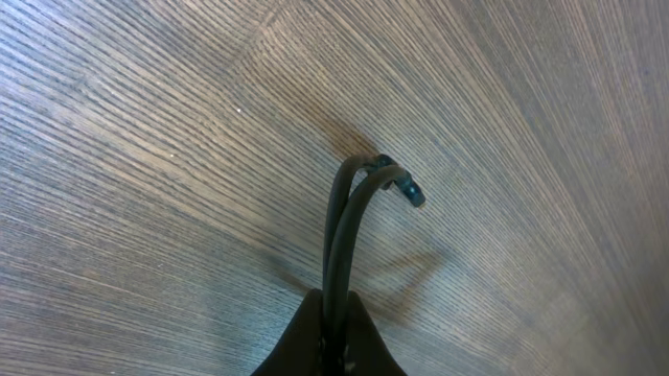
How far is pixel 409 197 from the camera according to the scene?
0.19 metres

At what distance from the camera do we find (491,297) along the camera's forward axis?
0.902 feet

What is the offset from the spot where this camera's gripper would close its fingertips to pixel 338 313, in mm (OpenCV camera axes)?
(2, -5, -18)

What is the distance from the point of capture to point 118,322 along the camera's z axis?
0.15m

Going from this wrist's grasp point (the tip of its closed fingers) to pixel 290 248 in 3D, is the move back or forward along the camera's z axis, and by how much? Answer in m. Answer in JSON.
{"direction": "forward", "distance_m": 0.082}

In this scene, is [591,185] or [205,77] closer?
[205,77]

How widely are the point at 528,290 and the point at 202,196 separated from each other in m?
0.28

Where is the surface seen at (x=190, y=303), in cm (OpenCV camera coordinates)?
(-7.1, 5.6, 16.6)

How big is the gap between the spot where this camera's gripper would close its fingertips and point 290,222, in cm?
8.2

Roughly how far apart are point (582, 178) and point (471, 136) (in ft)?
0.43

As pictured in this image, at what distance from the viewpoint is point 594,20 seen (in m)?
0.21

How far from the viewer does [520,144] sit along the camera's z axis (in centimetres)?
22.2

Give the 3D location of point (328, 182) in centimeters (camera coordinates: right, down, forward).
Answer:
(-0.3, -0.3, 17.3)

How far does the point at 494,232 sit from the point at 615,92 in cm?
13.4

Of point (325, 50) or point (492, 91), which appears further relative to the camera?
point (492, 91)

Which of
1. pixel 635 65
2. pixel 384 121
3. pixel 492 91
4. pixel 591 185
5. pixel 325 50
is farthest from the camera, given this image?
pixel 591 185

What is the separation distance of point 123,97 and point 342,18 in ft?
0.31

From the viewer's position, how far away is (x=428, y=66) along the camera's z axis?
0.17m

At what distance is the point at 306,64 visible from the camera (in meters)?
0.15

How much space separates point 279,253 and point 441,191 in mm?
104

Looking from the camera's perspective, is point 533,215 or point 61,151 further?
point 533,215

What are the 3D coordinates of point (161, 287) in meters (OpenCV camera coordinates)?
(-0.081, 0.046, 0.157)

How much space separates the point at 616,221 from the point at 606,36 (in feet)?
0.60

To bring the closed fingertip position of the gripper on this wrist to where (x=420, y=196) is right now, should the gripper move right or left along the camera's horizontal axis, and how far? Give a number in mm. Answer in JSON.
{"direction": "right", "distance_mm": 49}

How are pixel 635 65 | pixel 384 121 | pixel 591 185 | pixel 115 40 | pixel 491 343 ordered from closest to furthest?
1. pixel 115 40
2. pixel 384 121
3. pixel 635 65
4. pixel 591 185
5. pixel 491 343

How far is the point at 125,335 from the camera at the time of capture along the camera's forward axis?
15.8 centimetres

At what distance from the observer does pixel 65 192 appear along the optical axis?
12.8 centimetres
